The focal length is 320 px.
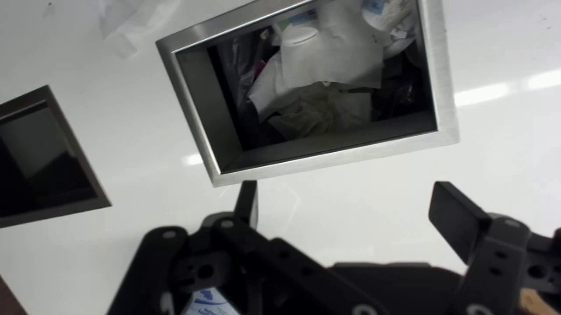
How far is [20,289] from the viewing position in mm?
666

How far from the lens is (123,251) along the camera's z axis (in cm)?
52.8

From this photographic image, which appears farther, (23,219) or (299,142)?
(23,219)

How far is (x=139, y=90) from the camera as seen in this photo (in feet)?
1.303

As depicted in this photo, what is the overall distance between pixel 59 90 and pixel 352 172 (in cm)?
39.9

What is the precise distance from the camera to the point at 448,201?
0.470 feet

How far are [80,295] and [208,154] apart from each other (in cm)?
45.1

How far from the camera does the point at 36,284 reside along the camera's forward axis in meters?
0.642

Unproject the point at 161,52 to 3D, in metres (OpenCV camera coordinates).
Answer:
(-0.138, -0.122, 0.367)

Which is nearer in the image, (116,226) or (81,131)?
(81,131)

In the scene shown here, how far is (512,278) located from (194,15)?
1.159 feet

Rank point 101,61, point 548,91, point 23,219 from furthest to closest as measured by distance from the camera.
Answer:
1. point 23,219
2. point 101,61
3. point 548,91

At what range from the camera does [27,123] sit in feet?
1.630

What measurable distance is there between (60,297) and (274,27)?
65.4 centimetres

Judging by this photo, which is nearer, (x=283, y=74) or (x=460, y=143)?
(x=460, y=143)

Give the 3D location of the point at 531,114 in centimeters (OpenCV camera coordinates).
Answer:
(23.0, -4.1, 29.7)

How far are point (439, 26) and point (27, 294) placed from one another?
0.865 metres

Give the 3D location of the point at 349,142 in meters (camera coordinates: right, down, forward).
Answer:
(0.076, -0.019, 0.366)

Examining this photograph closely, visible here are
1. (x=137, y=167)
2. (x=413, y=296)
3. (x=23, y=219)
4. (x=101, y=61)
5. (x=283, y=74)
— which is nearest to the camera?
(x=413, y=296)

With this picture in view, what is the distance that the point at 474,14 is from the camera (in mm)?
278

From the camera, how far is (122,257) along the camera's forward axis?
535mm

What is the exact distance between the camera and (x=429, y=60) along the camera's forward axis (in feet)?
0.977

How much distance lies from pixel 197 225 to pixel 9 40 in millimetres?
345
